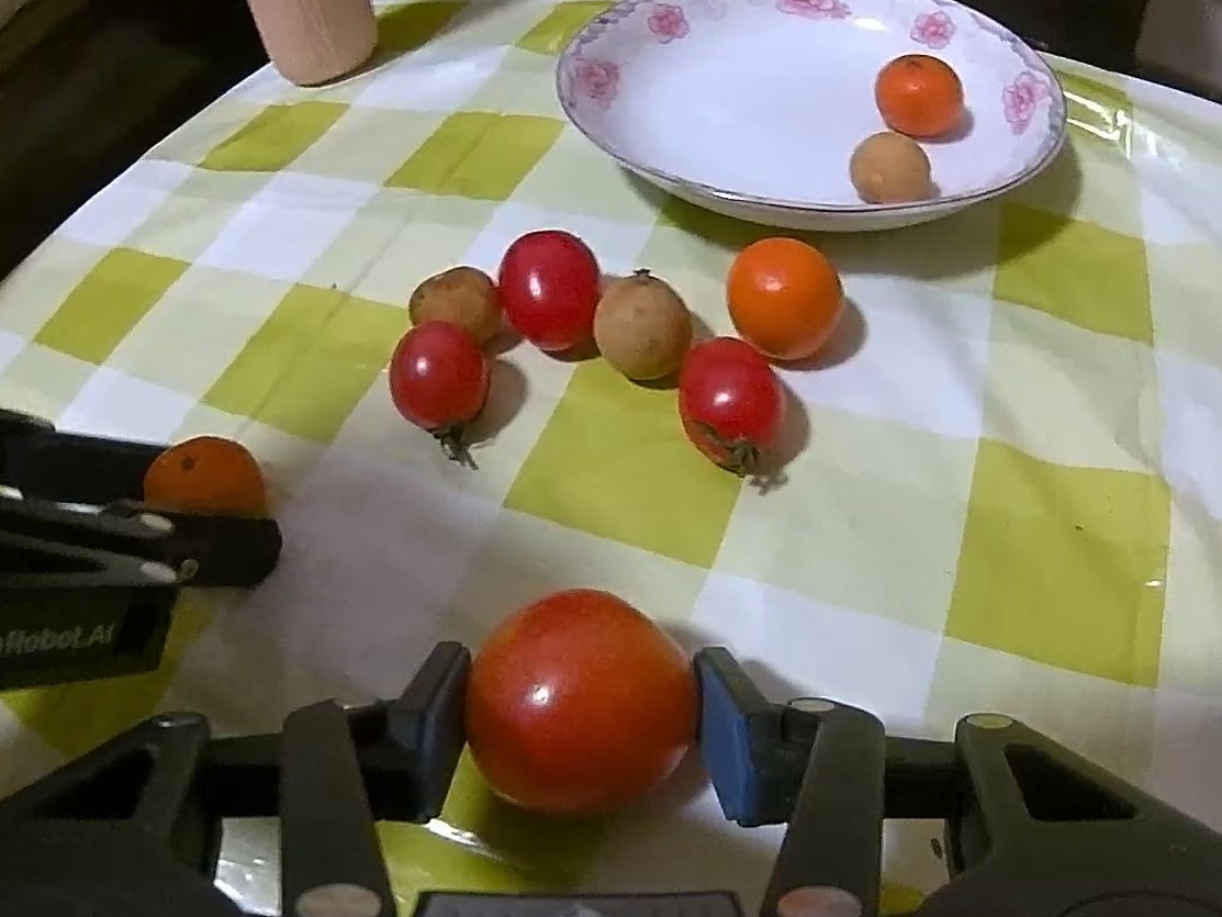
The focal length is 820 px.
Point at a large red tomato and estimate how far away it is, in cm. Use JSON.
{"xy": [579, 696], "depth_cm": 12.2}
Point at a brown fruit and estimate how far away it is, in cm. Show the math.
Location: (639, 319)
Edges: (615, 367), (669, 287)
Span in the image = sqrt((669 - 615)**2 + (367 - 287)**2) = 97 px
Actual span ~ 2.6 cm
Depth = focal length * actual span / span in the image = 820 * 2.6 / 97 = 22.0 cm
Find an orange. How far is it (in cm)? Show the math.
Location: (786, 294)
Edges: (740, 253), (827, 340)
Span in the image = sqrt((827 - 740)**2 + (340 - 253)**2) = 123 px
Actual span ~ 3.3 cm
Depth = focal length * actual span / span in the image = 820 * 3.3 / 123 = 22.0 cm
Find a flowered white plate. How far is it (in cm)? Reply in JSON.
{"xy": [731, 86], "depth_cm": 29.6}
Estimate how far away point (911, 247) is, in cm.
24.1
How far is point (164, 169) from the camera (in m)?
0.341
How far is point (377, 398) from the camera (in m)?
0.236
